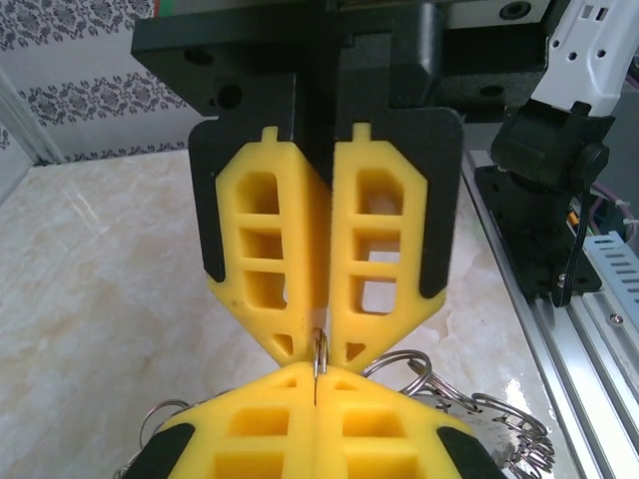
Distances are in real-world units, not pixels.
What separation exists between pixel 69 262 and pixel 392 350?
42.0 centimetres

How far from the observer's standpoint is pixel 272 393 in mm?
76

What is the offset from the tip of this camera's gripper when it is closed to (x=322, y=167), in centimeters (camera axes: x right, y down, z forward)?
(0.2, -5.6, 1.7)

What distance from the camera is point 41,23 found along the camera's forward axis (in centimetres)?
59.3

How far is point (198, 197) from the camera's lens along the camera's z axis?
95 mm

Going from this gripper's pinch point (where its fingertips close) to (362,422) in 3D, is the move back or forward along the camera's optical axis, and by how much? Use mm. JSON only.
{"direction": "back", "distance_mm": 21}

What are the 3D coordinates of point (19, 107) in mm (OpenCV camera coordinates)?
(-517, -239, 684)

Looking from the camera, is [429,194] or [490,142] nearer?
[429,194]

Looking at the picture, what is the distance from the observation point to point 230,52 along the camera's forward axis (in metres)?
0.090

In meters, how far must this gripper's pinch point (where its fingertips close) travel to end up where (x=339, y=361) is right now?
0.008

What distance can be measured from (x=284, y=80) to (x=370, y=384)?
0.226 feet

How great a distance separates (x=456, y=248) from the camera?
1.400 feet

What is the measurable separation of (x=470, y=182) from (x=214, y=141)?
46.7cm

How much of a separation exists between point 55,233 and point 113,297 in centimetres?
18.6

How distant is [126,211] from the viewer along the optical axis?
1.847 ft

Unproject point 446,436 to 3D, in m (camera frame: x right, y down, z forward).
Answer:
(0.021, 0.031, 0.062)

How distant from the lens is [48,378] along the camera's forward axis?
1.277 feet

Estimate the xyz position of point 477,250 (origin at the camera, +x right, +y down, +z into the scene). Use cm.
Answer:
(17.7, 0.9, 42.1)

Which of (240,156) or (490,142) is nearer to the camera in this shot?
(240,156)

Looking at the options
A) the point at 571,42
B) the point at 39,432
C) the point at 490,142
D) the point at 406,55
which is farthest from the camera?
the point at 39,432

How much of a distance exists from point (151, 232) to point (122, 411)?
241 mm

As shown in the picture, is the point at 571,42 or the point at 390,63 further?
the point at 571,42

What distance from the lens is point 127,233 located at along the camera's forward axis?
52.8 centimetres

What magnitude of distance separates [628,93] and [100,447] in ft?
2.572

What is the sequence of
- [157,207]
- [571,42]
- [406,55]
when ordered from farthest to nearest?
[157,207] → [571,42] → [406,55]

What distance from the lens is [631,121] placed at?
1.730ft

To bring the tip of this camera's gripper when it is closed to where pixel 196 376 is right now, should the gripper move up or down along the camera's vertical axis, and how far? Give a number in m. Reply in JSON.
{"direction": "down", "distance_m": 0.092}
